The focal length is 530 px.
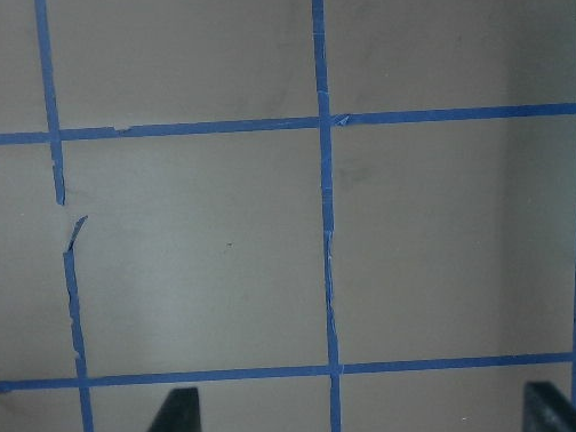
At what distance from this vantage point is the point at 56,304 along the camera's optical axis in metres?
0.524

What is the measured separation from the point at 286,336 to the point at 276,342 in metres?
0.012

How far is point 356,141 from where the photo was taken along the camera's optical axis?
48.0cm

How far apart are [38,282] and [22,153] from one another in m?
0.123

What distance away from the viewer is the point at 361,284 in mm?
504

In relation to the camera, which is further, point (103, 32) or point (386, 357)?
point (386, 357)

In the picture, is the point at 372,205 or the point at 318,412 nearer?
the point at 372,205

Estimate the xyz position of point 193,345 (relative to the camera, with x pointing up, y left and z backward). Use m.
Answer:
(-0.126, 0.091, -0.524)

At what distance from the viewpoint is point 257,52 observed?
1.544ft

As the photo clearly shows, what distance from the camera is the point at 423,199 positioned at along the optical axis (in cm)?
48.7

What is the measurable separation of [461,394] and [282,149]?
299mm

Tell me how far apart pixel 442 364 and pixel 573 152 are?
23.7cm

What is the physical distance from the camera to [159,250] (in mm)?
509

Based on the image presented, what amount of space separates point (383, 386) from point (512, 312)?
14.6 centimetres

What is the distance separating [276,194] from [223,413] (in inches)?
8.89

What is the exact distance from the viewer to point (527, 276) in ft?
1.622

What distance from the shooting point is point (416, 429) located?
52.8 centimetres

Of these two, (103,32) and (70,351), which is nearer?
(103,32)

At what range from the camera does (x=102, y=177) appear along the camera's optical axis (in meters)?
0.499

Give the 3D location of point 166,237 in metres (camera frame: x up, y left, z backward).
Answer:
(-0.020, 0.114, -0.506)

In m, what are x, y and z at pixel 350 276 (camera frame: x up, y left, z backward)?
(-0.057, -0.060, -0.504)
